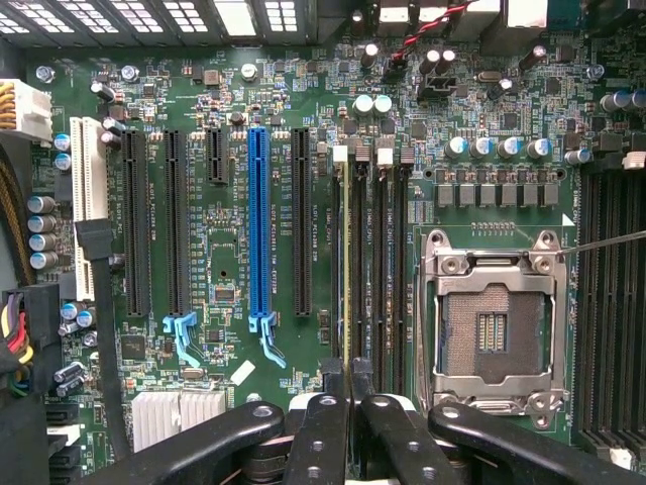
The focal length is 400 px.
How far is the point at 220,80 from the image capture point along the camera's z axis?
0.197m

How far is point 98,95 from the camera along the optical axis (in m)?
0.190

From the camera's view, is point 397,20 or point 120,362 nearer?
point 397,20

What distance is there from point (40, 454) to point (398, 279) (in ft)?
0.605

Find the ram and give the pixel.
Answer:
(345,253)

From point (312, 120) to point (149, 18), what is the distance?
0.083 meters

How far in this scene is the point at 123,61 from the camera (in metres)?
0.196

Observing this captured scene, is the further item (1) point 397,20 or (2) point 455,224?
(2) point 455,224

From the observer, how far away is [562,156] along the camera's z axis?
199 mm

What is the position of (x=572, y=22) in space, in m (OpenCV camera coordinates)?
(0.124, -0.111, 0.194)

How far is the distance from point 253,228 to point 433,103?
0.109m

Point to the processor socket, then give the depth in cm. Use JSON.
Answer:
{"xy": [492, 328], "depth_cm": 20.1}

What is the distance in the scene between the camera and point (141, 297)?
19.6cm

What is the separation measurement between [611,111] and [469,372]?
15.0 cm

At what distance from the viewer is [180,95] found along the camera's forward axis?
0.197 m

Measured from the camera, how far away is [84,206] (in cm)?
18.6

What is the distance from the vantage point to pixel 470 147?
7.82 inches

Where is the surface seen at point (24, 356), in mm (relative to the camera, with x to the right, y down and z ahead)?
(-120, 44, 158)
